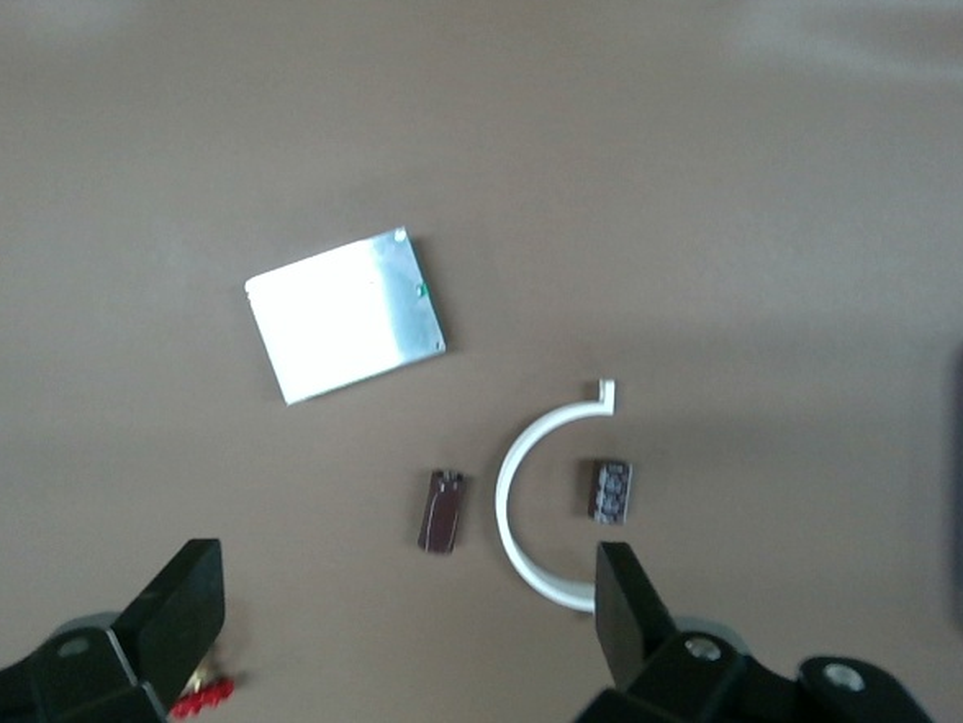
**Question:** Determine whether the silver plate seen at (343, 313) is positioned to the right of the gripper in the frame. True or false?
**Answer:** false

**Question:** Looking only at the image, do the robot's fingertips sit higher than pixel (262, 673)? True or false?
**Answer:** true

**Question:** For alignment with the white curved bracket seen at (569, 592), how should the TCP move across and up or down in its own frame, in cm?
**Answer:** right 10.7 cm, down 17.6 cm

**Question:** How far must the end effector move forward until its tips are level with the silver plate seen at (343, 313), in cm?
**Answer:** 32.5 cm

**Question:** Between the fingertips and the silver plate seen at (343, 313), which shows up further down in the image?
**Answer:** the fingertips

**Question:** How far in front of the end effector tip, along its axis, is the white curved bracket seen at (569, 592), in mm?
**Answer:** 335 mm

